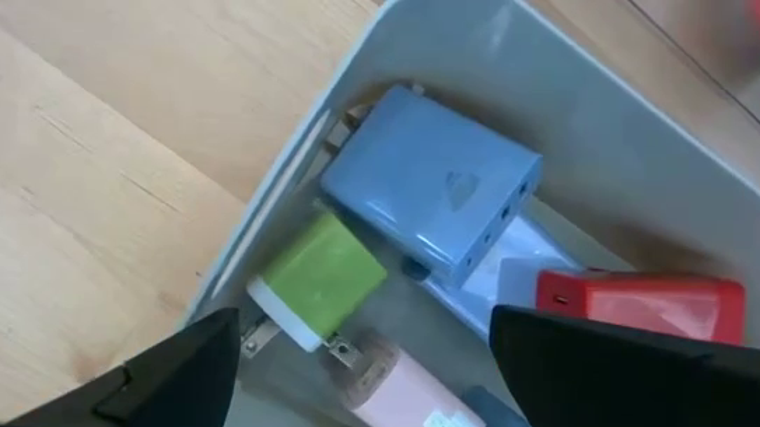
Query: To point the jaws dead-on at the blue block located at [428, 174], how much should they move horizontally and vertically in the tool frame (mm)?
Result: Go 21 mm right and 28 mm up.
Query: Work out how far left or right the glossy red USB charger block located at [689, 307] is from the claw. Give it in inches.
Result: From here, 4.0 in right.
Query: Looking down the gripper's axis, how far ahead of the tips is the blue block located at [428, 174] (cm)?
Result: Approx. 4.5 cm.
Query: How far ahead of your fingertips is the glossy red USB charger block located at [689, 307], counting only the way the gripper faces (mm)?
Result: Something like 29 mm.
